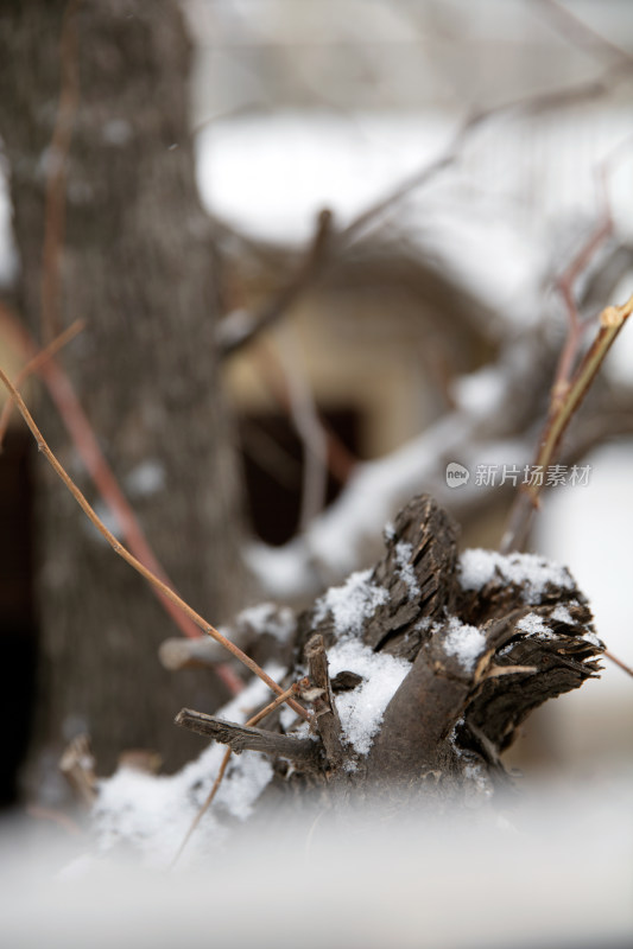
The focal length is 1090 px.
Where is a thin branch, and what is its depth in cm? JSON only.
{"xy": [392, 198], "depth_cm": 77.8}
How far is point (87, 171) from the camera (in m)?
0.847
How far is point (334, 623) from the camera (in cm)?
48.2
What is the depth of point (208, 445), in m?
0.886
